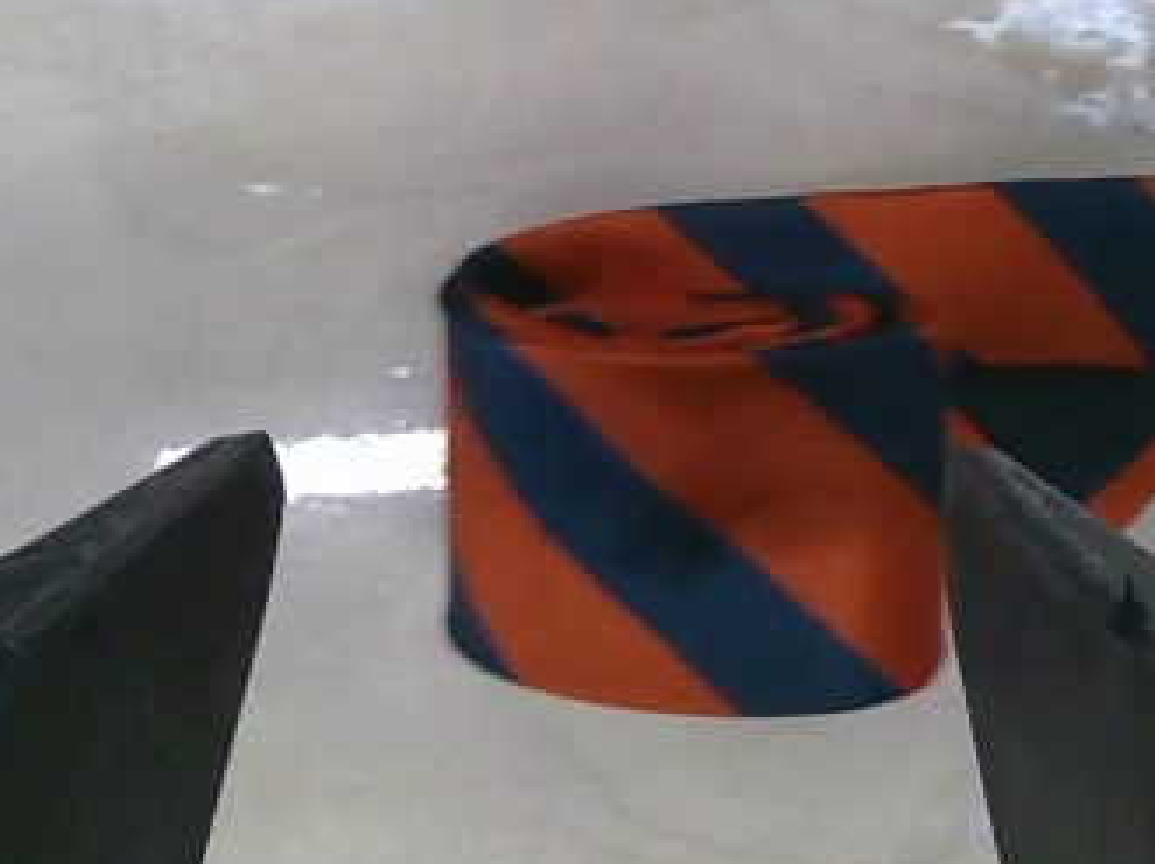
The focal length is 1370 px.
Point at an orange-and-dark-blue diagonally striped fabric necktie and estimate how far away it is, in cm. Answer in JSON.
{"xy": [694, 501], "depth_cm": 19.5}
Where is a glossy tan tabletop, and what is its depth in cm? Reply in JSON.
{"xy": [61, 169], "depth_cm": 24.5}
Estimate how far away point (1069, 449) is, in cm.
24.8
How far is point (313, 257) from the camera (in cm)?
24.9
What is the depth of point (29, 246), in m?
0.247
